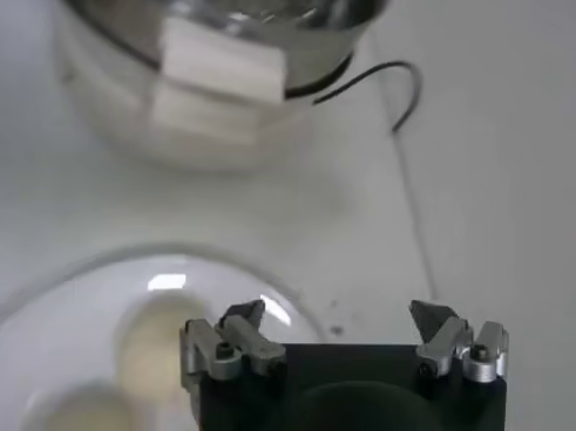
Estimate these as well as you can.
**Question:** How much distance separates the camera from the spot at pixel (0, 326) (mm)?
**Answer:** 329 mm.

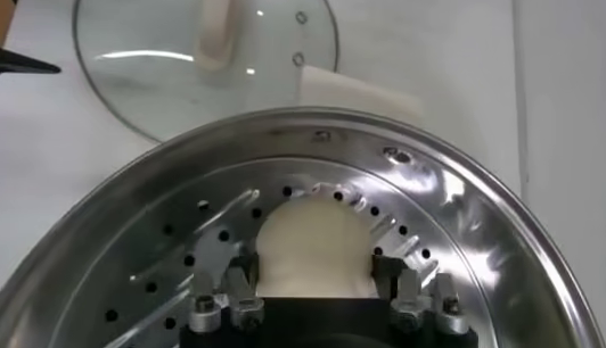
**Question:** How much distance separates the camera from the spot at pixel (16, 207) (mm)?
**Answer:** 332 mm.

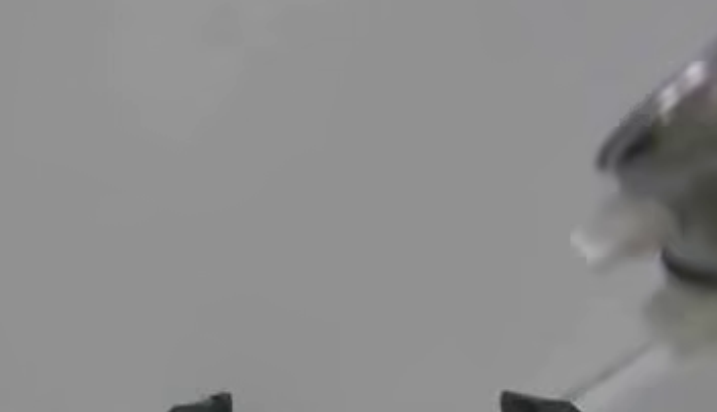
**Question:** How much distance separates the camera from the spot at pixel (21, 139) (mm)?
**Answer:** 734 mm.

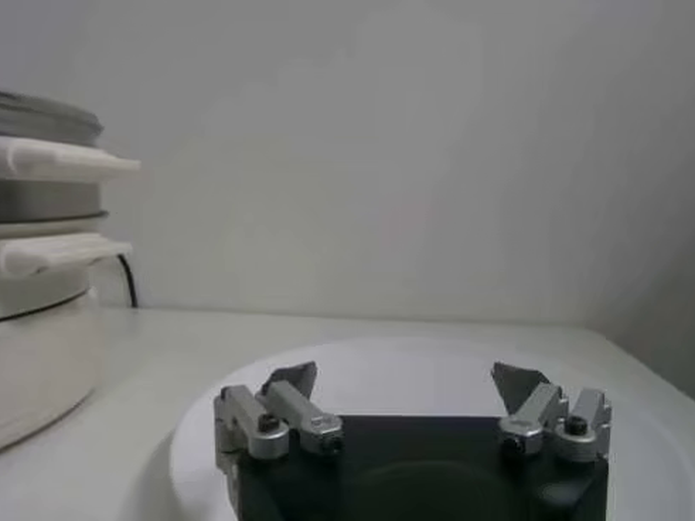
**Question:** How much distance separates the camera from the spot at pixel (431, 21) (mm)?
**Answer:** 571 mm.

